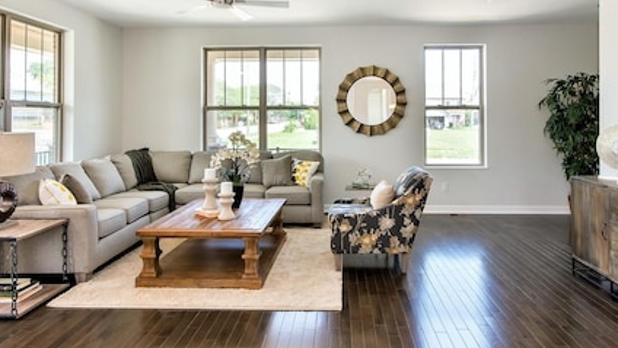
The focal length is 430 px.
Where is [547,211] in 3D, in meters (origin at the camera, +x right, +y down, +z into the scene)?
(3.40, 0.53, 6.18)

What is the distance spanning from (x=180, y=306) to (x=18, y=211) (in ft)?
5.22

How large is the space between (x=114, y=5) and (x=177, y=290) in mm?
3503

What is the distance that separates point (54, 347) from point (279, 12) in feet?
13.6

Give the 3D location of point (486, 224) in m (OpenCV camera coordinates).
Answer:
(2.27, 0.64, 5.56)

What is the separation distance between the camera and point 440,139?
635cm

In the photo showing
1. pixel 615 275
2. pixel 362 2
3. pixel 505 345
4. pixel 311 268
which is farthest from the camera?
pixel 362 2

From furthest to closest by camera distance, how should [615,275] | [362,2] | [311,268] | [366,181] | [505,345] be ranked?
1. [366,181]
2. [362,2]
3. [311,268]
4. [615,275]
5. [505,345]

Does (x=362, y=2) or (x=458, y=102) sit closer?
(x=362, y=2)

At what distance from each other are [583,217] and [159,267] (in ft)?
11.6

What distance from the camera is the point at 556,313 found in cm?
303

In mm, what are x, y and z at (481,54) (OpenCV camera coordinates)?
(2533, -1754, 6199)

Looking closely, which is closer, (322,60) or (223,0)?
(223,0)

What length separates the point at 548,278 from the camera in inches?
145

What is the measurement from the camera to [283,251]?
4.48 m

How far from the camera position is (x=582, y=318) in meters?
2.97

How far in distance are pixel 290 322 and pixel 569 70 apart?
5.43 metres

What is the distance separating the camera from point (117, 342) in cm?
270

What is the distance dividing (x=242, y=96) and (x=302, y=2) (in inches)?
79.5

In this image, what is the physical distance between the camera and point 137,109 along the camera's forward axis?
6.46m

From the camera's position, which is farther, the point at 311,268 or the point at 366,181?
the point at 366,181

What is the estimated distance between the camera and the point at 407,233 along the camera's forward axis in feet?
12.3

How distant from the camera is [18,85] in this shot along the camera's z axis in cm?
457
